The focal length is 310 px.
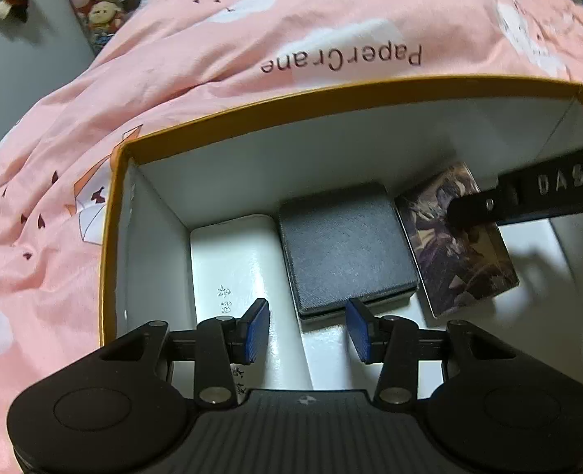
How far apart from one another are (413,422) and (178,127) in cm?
13.7

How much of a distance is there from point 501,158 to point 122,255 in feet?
0.838

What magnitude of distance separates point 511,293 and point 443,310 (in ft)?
0.246

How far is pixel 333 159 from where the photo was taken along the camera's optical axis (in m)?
0.167

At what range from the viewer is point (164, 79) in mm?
271

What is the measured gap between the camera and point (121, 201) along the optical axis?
117 millimetres

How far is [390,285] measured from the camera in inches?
6.60

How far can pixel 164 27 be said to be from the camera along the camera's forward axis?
365mm

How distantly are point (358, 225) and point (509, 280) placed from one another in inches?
4.08

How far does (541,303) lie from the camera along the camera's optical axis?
0.174 metres

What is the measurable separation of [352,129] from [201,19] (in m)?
0.415

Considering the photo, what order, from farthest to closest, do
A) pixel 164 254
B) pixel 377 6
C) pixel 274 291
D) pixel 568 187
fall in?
pixel 377 6 → pixel 274 291 → pixel 164 254 → pixel 568 187

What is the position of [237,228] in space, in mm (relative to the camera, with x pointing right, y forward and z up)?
(-35, 197, 6)

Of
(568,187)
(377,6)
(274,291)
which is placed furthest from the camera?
(377,6)

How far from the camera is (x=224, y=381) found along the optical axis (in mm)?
67

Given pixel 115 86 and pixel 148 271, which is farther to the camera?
pixel 115 86

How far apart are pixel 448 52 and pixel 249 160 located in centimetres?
28.0

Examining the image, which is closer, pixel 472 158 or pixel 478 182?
pixel 472 158

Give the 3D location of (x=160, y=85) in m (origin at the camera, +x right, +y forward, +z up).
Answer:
(-0.138, 0.271, 0.156)

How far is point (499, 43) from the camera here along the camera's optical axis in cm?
25.6

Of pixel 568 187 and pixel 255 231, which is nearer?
pixel 568 187

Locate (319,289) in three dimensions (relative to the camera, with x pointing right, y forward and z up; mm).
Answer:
(16, 172, -30)

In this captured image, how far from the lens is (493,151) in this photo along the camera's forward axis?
0.600 ft
